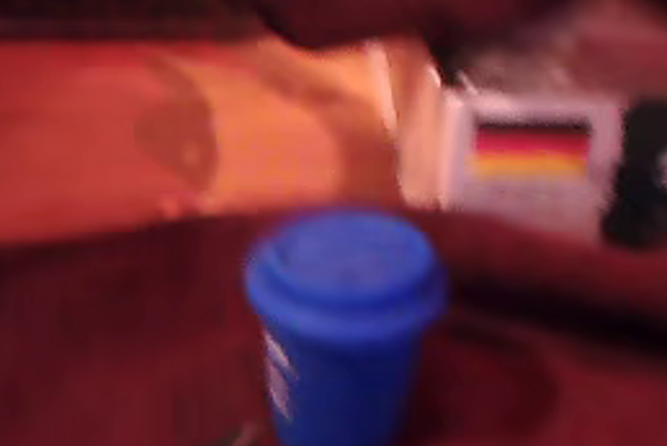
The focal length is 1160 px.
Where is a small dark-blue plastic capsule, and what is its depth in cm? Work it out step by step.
Location: (338, 336)
Opposite edges: (267, 354), (440, 316)
Size in the image = sqrt((440 - 267)^2 + (354 - 316)^2) = 177 px
True size ≈ 3.1 cm
Distance from the camera = focal length * true size / size in the image = 1160 * 3.1 / 177 = 20.3 cm
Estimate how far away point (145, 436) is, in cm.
21.7
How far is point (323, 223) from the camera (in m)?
0.218
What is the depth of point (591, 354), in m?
0.252
